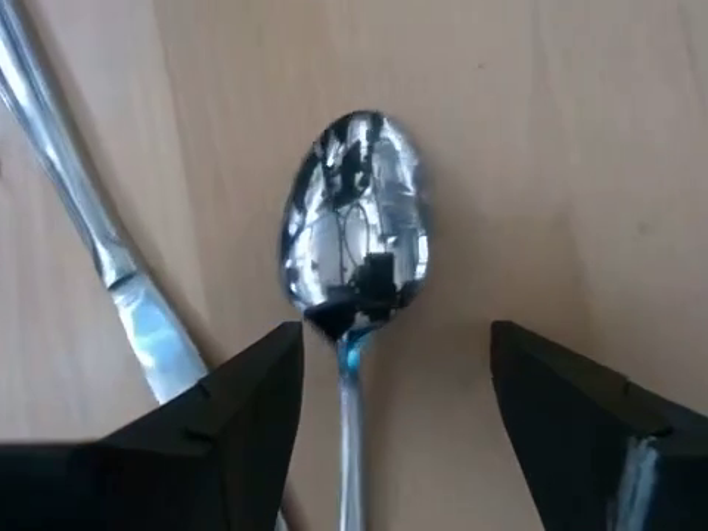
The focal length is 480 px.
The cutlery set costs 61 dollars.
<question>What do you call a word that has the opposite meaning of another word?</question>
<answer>A word with the opposite meaning is called an antonym.</answer>
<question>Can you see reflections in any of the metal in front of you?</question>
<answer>Yes, you can.</answer>
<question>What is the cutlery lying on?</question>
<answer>The cutlery is lying on a light wooden surface.</answer>
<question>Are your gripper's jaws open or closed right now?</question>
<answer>Open.</answer>
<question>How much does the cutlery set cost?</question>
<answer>The cutlery set costs 61 dollars.</answer>
<question>What distance is the table knife located at (81,221) from the camera at?</question>
<answer>Approximately 5.6 in</answer>
